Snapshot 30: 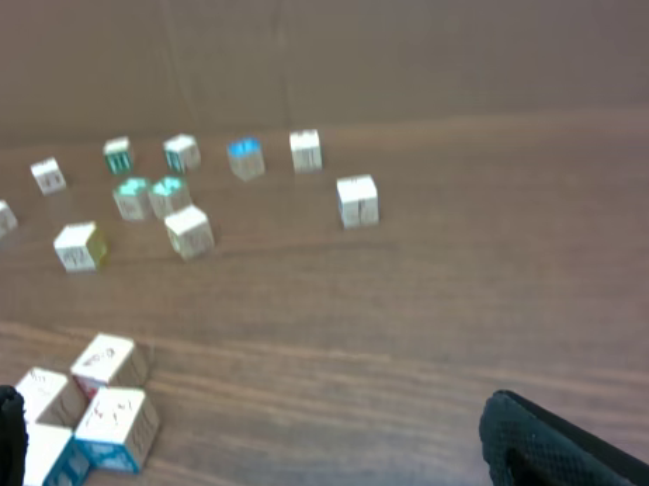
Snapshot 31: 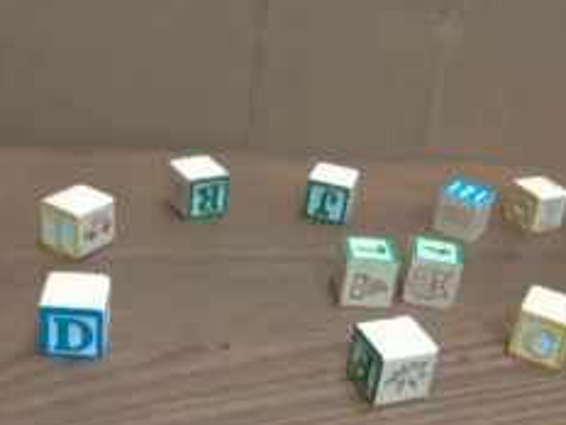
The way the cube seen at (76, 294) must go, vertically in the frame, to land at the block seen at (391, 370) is down.
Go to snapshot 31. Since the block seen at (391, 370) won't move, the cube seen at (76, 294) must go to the right in the image to meet it.
